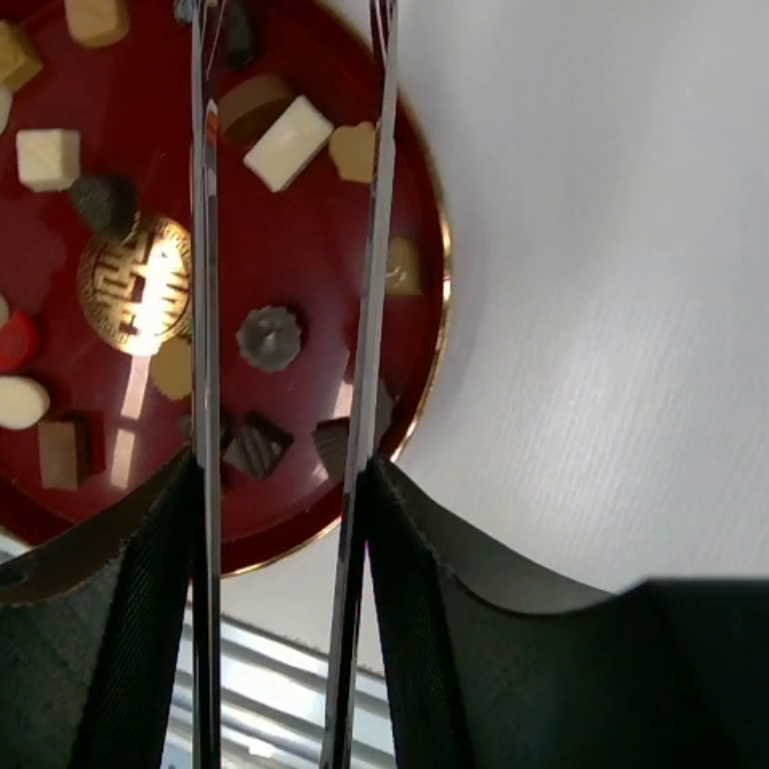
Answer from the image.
**Question:** If a tape measure were stretched from the dark chocolate at (255, 452) to the gold emblem at (135, 281), which way would it unroll in the image, right or left?
**Answer:** left

**Question:** A bar sliding in from the right side of the image would reach which one last, the gold emblem at (135, 281) or the dark chocolate at (255, 452)?
**Answer:** the gold emblem

**Question:** If a printer prints this photo starting from its top edge, which of the dark chocolate at (255, 452) or the gold emblem at (135, 281) gets printed first?
**Answer:** the gold emblem

